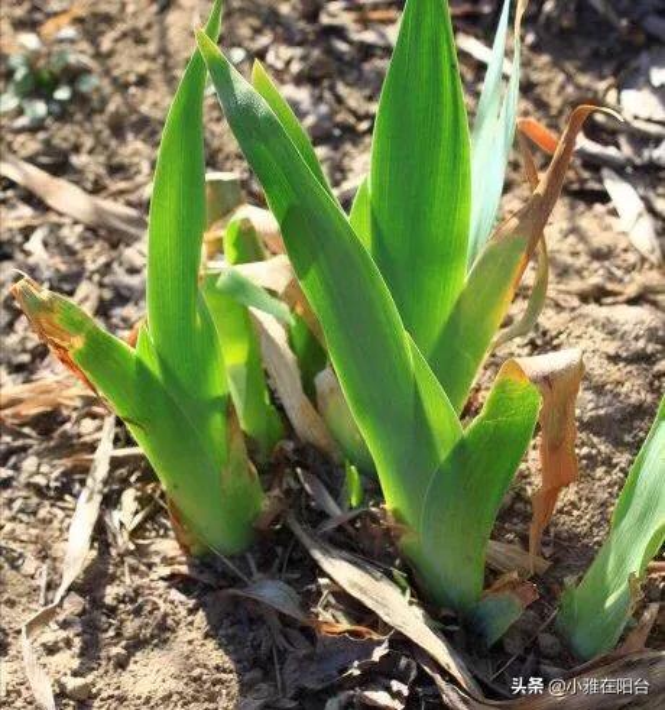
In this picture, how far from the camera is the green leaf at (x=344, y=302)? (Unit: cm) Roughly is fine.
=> The green leaf at (x=344, y=302) lies at roughly 65 centimetres from the camera.
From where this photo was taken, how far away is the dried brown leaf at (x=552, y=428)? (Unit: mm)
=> In camera coordinates, the dried brown leaf at (x=552, y=428) has a depth of 658 millimetres.
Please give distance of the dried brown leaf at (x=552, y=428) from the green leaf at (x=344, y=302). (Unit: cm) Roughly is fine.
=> The segment joining the dried brown leaf at (x=552, y=428) and the green leaf at (x=344, y=302) has a length of 9 centimetres.
